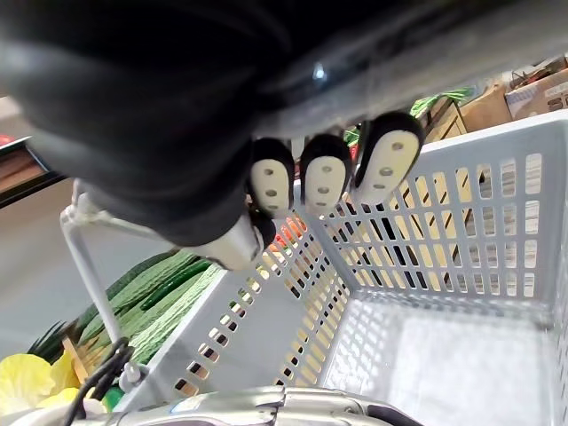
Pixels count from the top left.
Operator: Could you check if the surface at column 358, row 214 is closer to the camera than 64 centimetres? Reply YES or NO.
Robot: YES
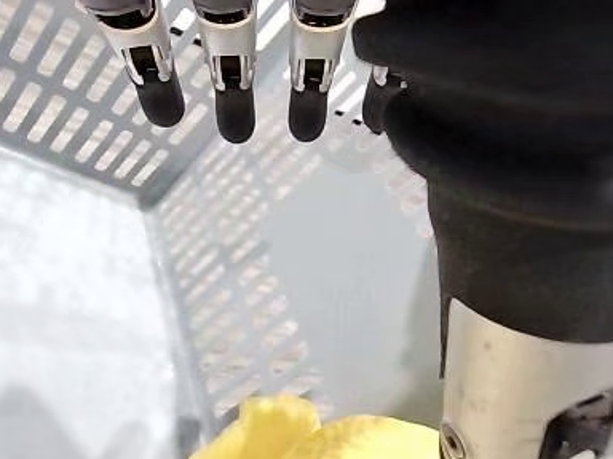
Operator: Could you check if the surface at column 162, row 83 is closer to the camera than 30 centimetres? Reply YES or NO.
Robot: YES
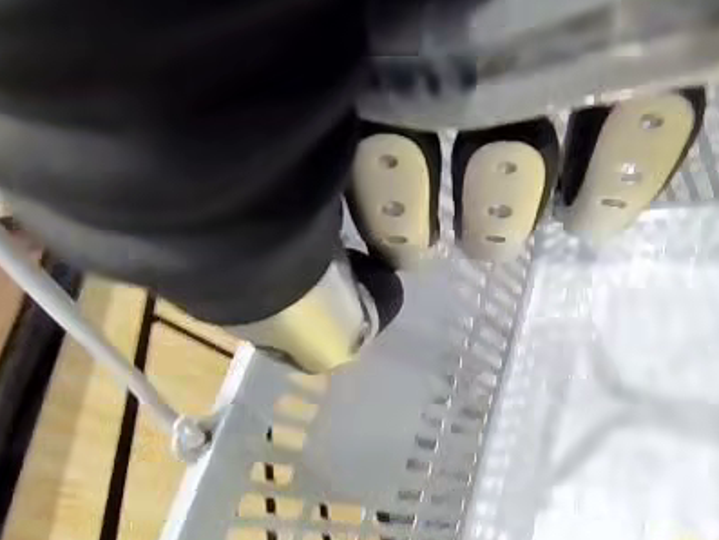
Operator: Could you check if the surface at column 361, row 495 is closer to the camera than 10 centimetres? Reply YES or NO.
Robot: NO
